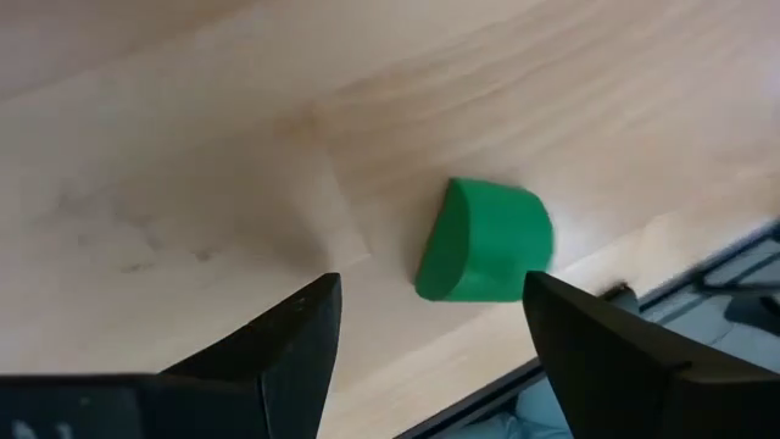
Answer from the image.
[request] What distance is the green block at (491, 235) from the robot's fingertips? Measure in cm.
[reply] 2.3 centimeters
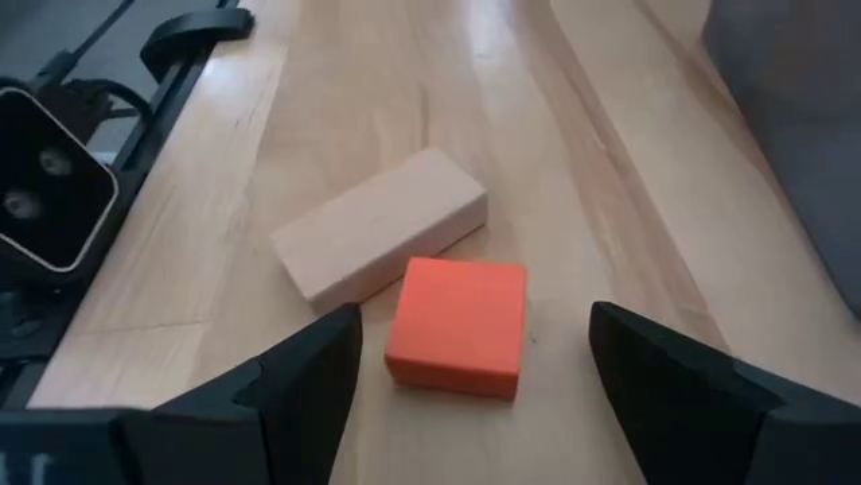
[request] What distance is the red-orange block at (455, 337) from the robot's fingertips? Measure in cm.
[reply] 0.8 centimeters
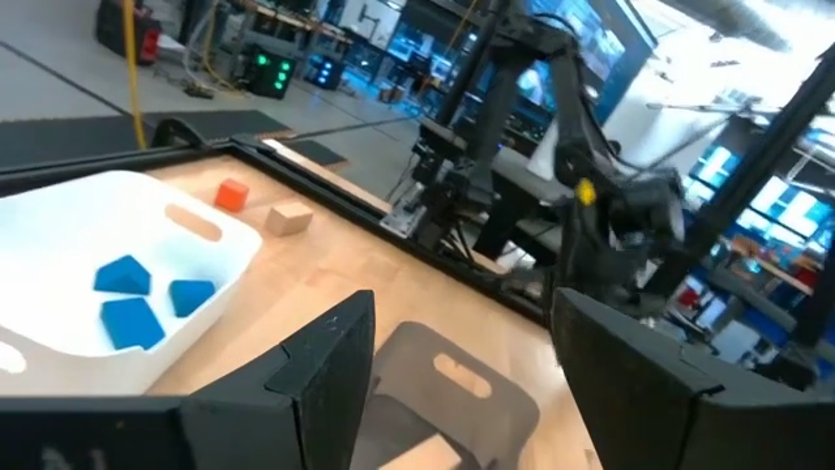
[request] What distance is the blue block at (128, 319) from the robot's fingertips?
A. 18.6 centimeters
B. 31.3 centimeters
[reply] B
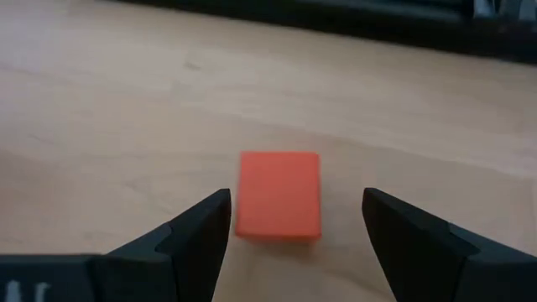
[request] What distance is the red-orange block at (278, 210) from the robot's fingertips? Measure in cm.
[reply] 1.6 centimeters
